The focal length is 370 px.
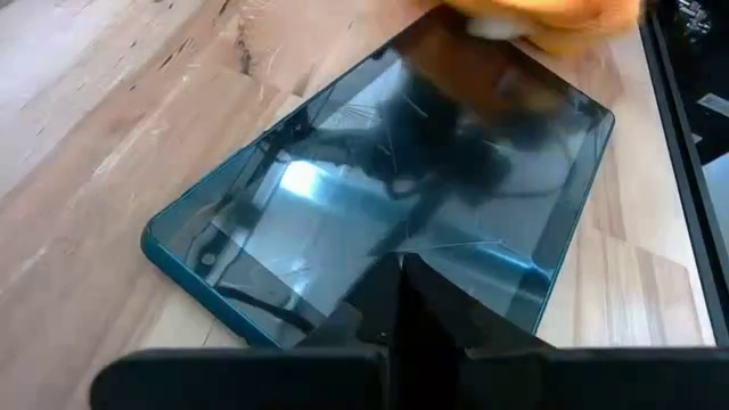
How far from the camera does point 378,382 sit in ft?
0.11

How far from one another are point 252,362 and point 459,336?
0.127ft

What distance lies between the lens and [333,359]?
34 mm

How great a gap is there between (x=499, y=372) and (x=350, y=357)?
24 mm

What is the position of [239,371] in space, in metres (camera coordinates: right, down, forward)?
(-0.012, 0.015, 0.034)

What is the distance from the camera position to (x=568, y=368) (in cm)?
3.5

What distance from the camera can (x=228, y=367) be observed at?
0.03 m

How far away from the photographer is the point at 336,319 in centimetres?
6.6

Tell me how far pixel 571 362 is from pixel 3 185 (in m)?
0.17

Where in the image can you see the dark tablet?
(376, 195)

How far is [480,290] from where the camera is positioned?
0.470 ft

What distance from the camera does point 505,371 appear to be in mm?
46

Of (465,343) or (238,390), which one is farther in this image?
(465,343)

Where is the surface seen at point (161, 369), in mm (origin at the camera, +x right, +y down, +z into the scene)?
(-19, 15, 34)

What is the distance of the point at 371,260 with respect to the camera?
0.454 ft
